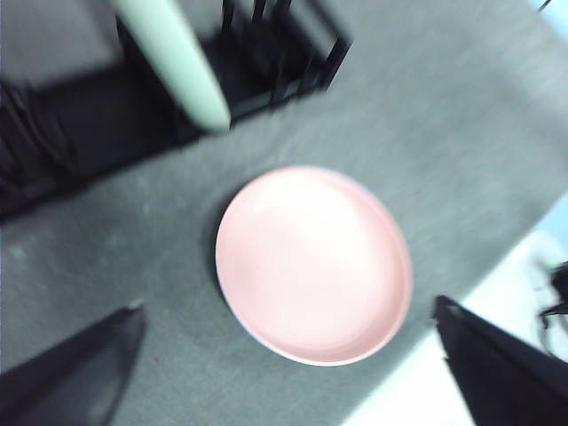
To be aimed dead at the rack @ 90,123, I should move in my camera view up.
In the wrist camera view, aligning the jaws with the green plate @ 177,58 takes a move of 3.2 inches left and 2.9 inches up.
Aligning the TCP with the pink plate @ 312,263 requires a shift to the right.
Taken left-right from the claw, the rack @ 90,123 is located 8.2 inches left.
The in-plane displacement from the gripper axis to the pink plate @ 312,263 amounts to 0.9 inches right and 5.0 inches down.
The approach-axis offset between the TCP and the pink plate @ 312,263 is 10.7 inches.
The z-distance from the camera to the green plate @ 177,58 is 11.3 inches.
